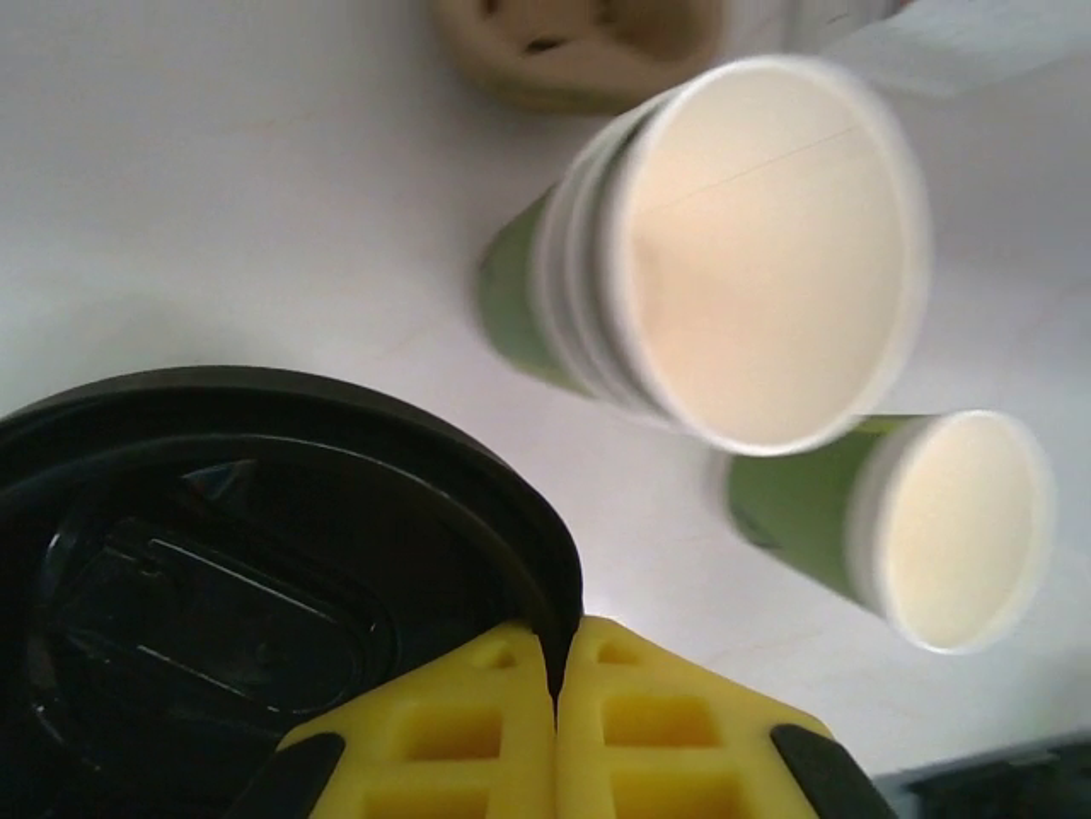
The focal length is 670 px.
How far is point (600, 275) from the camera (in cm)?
14.2
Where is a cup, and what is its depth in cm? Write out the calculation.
Position in the image: (917, 516)
Edges: (885, 416), (898, 631)
Size in the image = √((898 − 885)² + (631 − 416)²) = 215 px
Physical size ≈ 7.5 cm
Depth = focal length × physical size ÷ size in the image = 670 × 7.5 ÷ 215 = 23.4 cm
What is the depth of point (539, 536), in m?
0.082
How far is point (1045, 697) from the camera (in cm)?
44.6
